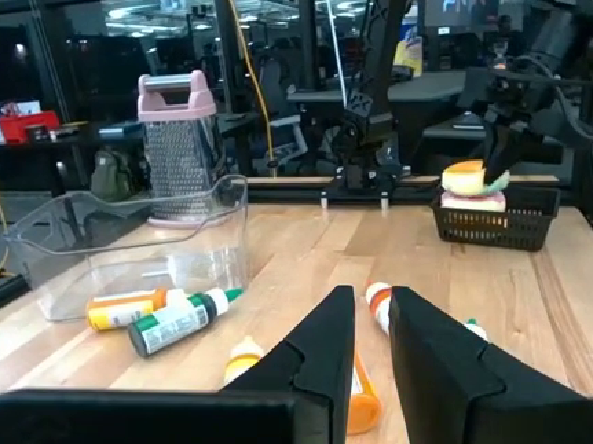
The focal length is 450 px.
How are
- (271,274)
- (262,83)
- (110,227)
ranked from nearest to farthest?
1. (271,274)
2. (110,227)
3. (262,83)

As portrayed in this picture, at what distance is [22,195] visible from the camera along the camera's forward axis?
4188mm

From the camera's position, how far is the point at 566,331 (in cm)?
38.8

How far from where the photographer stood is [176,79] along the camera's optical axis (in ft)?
2.375

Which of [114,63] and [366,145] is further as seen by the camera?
[114,63]

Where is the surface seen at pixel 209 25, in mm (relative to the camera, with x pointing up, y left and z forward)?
(1556, 678, 3581)

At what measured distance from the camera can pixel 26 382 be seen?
416mm

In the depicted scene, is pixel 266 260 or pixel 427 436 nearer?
pixel 427 436

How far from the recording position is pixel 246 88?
11.519 feet

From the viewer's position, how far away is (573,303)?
1.415ft

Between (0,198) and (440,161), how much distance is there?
4331mm

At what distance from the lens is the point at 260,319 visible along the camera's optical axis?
1.547ft

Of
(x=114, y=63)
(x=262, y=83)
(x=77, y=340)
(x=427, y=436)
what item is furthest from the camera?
(x=114, y=63)

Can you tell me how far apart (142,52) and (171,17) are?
0.386 metres

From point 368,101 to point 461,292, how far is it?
1.175 ft

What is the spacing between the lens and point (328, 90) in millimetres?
1241

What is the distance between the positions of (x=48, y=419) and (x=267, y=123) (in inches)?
102.17

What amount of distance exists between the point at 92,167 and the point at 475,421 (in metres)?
4.312

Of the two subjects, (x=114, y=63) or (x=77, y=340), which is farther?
(x=114, y=63)

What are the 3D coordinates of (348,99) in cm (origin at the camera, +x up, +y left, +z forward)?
(20.2, -8.8, 73.4)

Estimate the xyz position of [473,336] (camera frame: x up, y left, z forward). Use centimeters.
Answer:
(-2.0, -3.1, 7.5)

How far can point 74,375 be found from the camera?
1.364 ft

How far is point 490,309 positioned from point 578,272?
14.0 centimetres
